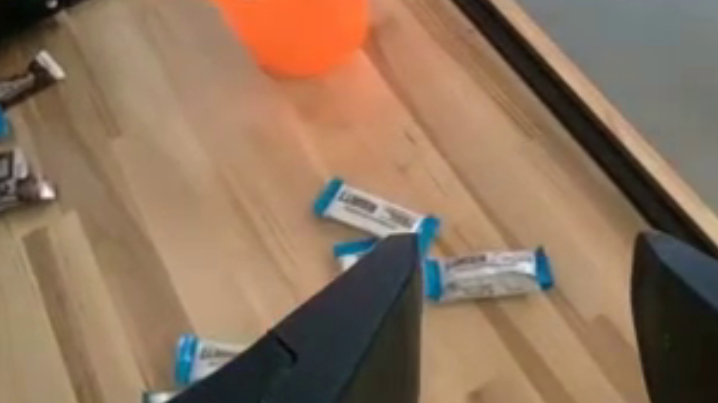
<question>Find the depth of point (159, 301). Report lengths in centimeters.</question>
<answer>60.1 centimeters.</answer>
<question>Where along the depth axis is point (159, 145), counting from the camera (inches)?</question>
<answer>26.5 inches.</answer>
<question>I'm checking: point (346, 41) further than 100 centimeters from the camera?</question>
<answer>Nope.</answer>
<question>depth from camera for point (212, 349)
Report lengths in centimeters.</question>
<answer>56.3 centimeters.</answer>
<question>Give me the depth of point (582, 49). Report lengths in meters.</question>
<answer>1.711 meters.</answer>
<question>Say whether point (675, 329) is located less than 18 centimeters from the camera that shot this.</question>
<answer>Yep.</answer>
